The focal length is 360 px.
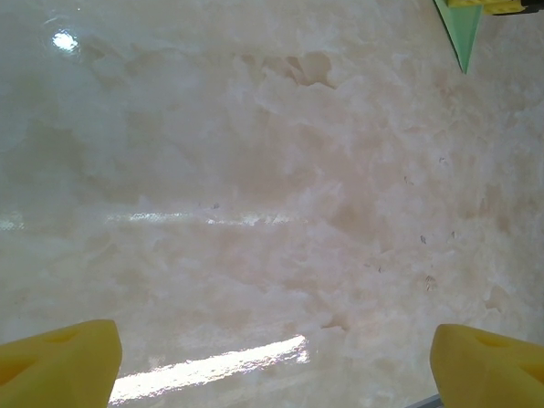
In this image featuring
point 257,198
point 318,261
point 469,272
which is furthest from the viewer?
point 469,272

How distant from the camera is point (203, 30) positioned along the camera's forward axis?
0.229 metres

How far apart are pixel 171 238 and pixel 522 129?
1.375 ft

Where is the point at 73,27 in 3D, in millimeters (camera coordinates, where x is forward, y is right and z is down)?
(193, -107, -95)

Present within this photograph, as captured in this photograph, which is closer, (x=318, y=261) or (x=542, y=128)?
(x=318, y=261)

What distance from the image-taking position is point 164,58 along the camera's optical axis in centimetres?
21.7

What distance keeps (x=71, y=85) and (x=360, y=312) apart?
25.1 cm

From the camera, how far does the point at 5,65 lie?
0.585ft

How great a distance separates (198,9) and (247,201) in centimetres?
12.6

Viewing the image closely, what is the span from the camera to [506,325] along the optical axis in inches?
15.13

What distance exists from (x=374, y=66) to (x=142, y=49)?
0.614 feet

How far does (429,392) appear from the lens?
12.65 inches

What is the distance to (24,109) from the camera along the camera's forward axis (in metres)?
0.181

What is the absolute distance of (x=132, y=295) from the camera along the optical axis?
0.203 meters

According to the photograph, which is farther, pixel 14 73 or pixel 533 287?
pixel 533 287

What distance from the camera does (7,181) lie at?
0.177 metres

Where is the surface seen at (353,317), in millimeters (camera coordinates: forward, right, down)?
(281, 64, 89)

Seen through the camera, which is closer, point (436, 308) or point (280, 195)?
point (280, 195)

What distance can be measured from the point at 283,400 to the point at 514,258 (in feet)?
1.024

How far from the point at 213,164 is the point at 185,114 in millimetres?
35

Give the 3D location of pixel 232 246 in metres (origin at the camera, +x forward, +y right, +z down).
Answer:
(0.234, -0.026, 0.028)

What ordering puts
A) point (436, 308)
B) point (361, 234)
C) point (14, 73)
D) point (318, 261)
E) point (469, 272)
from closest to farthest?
point (14, 73)
point (318, 261)
point (361, 234)
point (436, 308)
point (469, 272)

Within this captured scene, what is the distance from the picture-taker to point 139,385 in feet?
0.667
